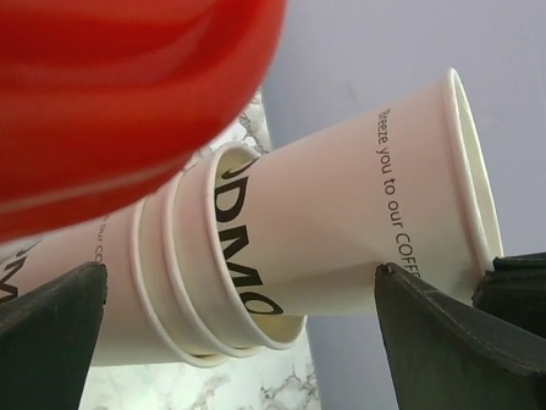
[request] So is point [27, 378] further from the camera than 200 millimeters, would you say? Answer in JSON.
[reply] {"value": false}
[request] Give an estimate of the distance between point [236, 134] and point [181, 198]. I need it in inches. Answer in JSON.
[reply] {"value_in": 10.8}
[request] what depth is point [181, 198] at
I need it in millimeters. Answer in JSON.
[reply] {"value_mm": 176}
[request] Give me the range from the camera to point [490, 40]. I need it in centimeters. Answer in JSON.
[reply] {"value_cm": 42.3}
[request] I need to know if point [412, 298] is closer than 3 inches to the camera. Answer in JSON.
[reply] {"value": false}
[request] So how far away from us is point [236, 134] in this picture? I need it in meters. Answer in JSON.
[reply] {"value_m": 0.442}
